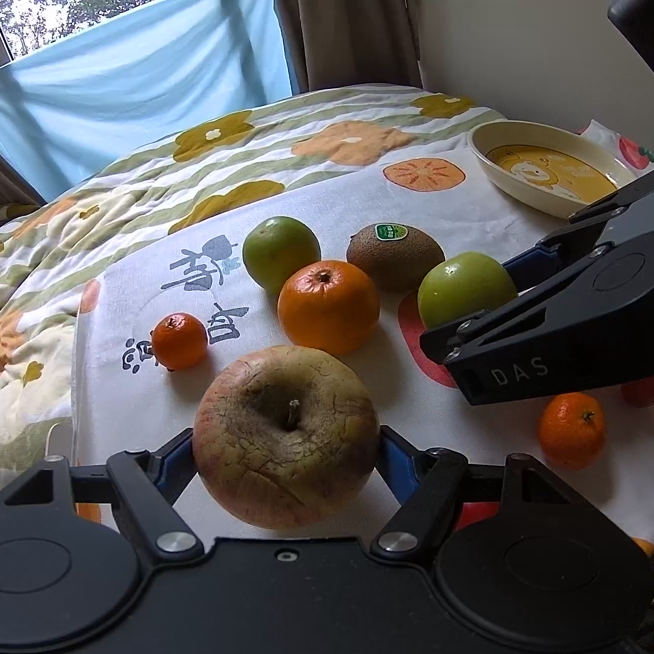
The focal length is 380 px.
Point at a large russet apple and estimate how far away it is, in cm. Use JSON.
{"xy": [287, 435], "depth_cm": 11.8}
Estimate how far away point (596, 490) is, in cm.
13.2
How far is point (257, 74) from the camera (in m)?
1.255
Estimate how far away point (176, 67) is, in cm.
112.7
